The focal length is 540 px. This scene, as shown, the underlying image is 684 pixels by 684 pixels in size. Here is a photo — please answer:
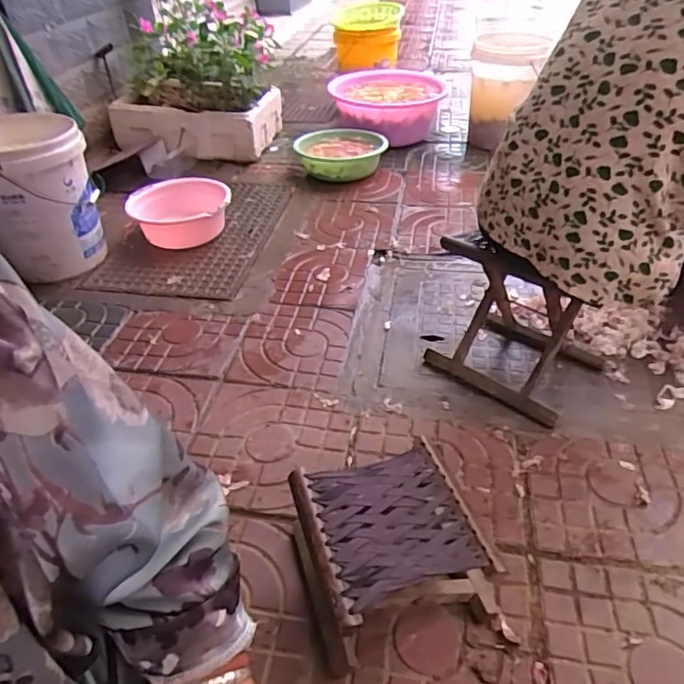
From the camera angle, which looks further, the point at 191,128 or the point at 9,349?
the point at 191,128

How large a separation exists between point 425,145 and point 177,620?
227.4 centimetres

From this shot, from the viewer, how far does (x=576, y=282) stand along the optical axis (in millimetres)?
859

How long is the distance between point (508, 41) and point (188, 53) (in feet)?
4.095

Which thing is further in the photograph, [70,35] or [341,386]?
[70,35]

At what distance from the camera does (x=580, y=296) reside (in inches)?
34.26

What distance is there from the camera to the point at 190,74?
7.117ft

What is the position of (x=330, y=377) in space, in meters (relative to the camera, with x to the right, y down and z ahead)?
(-0.026, 0.079, 1.212)

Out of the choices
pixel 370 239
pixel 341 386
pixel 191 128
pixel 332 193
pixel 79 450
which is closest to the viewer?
pixel 79 450

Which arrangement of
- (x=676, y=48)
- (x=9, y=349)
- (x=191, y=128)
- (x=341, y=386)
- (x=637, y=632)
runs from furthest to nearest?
1. (x=191, y=128)
2. (x=341, y=386)
3. (x=637, y=632)
4. (x=676, y=48)
5. (x=9, y=349)

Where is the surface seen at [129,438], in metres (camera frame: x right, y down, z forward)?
(-0.112, 0.051, 0.286)

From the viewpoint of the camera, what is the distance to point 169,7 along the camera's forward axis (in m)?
2.436

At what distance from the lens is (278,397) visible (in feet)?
3.825

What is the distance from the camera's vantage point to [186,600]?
1.113 feet

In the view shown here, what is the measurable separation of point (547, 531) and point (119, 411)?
82.0 cm

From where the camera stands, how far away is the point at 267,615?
0.810 meters

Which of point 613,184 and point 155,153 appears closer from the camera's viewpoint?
point 613,184

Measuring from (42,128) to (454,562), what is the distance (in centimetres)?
146.7

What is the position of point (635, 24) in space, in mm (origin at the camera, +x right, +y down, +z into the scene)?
(402, -435, 744)

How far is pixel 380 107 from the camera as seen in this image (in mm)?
2178

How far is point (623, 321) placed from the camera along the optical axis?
4.356 feet

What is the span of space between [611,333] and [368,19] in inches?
79.80

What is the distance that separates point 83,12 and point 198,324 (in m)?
1.519
